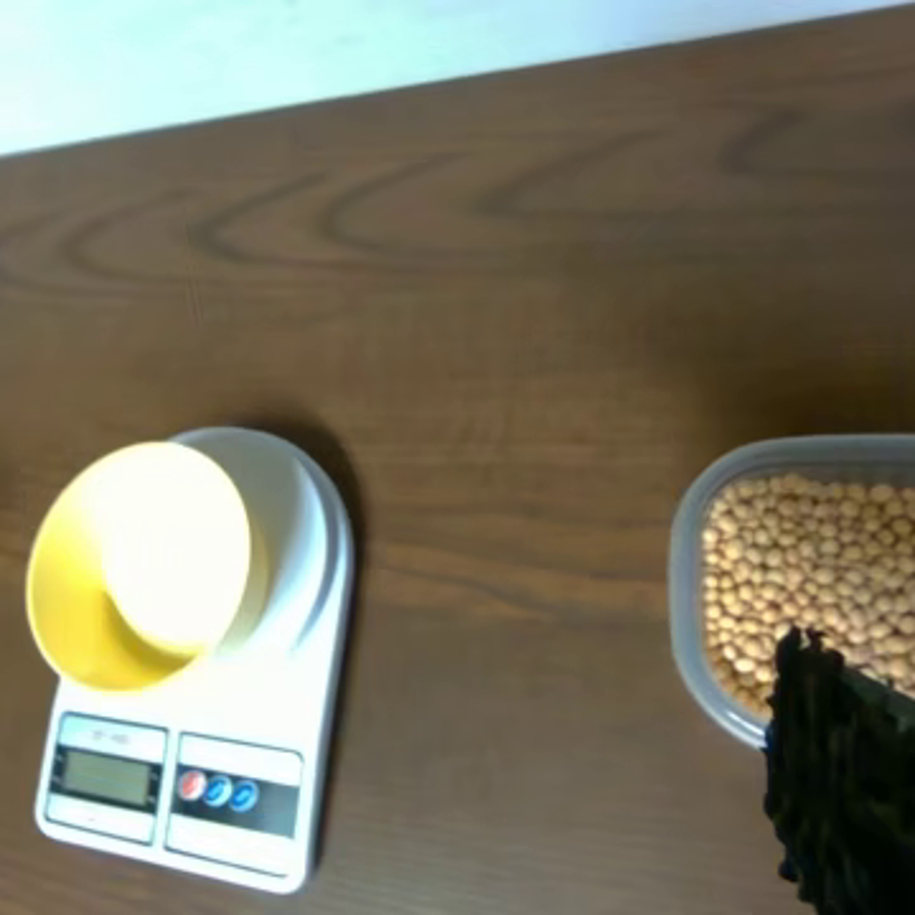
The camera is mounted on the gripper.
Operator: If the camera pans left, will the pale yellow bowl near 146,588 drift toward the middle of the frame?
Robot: Yes
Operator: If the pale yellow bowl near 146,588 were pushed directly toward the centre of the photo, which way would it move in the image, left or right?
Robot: Right
